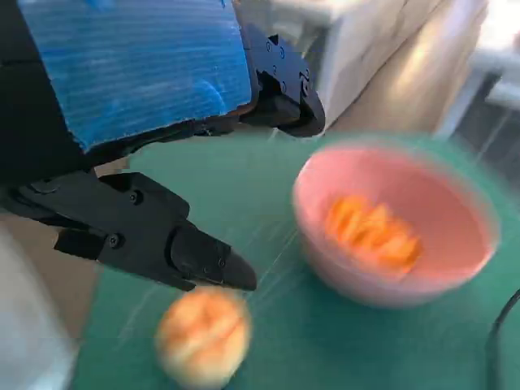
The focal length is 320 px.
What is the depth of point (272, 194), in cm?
45.2
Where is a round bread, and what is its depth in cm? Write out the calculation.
Location: (204, 336)
Opposite edges: (154, 338), (250, 338)
Apparent size = 250 − 154 = 96 px
True size ≈ 8.0 cm
Depth = focal length × true size / apparent size = 320 × 8.0 / 96 = 26.7 cm
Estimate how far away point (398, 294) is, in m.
0.28
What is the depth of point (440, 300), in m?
0.36
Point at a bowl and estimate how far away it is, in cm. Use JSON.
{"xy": [447, 215], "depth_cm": 33.9}
